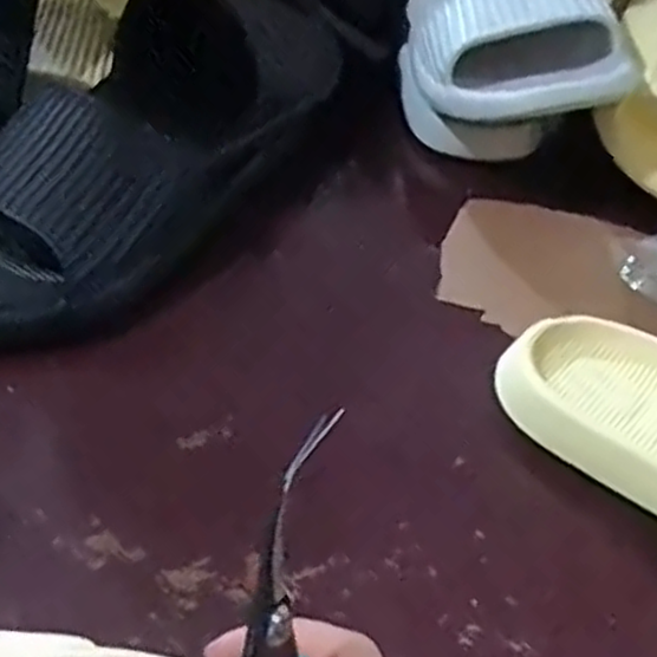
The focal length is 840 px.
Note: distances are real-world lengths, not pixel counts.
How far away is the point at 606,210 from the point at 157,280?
0.316 metres

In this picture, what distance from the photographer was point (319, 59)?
19.84 inches

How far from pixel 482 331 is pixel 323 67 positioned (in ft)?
0.634

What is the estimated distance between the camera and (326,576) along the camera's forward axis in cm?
32.3

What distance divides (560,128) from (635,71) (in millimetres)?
80

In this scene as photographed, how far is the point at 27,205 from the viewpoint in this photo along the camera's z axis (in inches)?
17.18

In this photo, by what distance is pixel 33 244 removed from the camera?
1.359 feet

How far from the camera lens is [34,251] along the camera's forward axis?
0.415 metres

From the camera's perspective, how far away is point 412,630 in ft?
1.028

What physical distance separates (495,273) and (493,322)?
0.037m

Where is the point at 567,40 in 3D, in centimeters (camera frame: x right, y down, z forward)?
(13.3, -16.3, 48.4)

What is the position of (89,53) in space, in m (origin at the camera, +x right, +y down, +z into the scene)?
(-0.147, -0.169, 0.495)

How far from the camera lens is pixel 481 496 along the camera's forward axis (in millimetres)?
358

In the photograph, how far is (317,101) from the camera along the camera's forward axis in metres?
0.503

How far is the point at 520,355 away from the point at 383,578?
118mm

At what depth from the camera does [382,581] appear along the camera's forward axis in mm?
326

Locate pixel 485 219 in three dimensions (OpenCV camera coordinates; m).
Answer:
(0.086, -0.062, 0.483)

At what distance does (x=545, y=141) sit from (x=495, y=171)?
3.5cm
